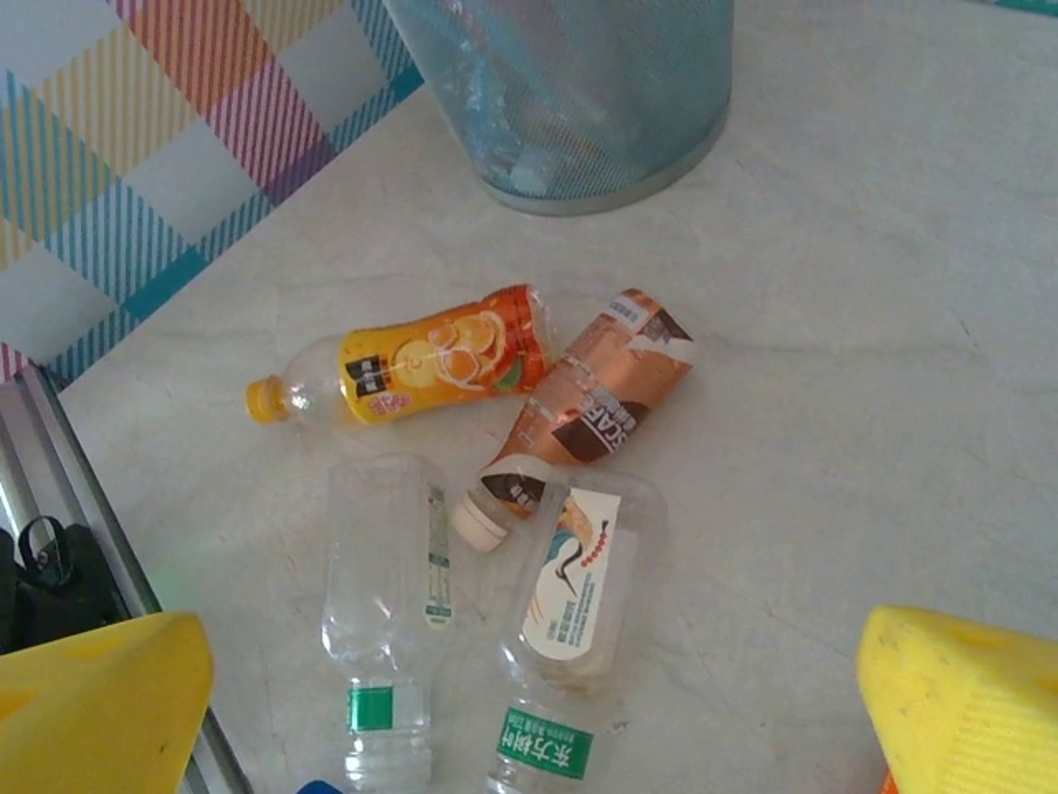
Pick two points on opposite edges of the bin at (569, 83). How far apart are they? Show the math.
Physical size ≈ 20.3 cm
Edges: (442, 108), (728, 108)
Size in pixels = 728 − 442 = 286 px
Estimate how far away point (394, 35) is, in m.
0.65
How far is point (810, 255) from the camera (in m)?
0.41
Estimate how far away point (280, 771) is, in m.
0.34
